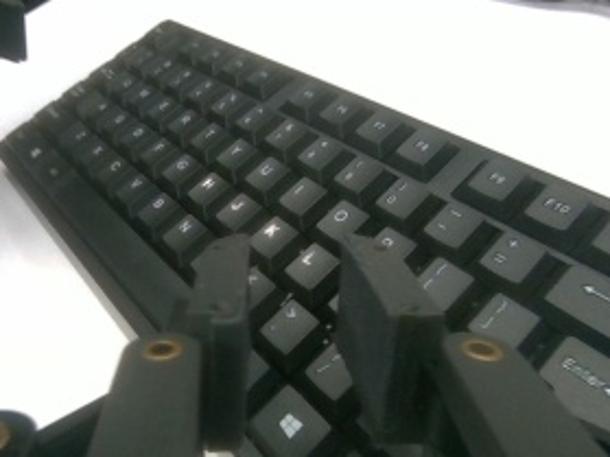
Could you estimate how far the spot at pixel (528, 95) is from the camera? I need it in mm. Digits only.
209
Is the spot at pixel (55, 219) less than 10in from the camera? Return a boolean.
true
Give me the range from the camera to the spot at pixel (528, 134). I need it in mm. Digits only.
196
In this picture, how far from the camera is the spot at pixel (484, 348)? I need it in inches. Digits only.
2.8
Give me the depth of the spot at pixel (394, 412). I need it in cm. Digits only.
7.4
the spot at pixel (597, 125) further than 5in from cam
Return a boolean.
true
